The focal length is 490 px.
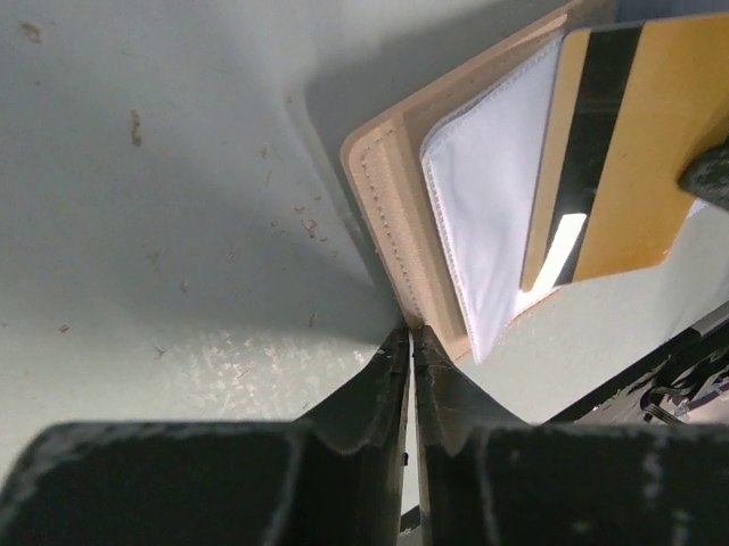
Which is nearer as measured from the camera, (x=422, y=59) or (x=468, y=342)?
(x=422, y=59)

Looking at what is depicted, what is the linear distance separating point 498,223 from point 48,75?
9.9cm

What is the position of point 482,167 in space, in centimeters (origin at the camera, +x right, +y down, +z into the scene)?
(2.8, -2.5, 11.5)

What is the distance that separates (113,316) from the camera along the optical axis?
101mm

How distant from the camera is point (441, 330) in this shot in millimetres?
151

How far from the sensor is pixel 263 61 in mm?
85

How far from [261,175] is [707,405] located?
1.550 ft

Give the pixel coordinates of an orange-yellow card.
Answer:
(655, 137)

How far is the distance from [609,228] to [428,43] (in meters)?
0.087

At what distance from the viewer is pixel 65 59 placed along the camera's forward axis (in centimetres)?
7.3

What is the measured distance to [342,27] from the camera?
87 mm

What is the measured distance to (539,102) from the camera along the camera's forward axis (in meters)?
0.112

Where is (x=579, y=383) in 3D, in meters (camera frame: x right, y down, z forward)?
(0.116, 0.060, 0.255)

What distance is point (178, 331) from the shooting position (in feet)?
0.364

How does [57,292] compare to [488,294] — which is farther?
[488,294]

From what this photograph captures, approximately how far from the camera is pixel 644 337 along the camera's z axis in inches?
10.26

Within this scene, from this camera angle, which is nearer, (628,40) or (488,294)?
(628,40)

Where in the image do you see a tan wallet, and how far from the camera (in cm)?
[383, 193], 10.9 cm

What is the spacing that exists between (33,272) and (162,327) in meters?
0.026
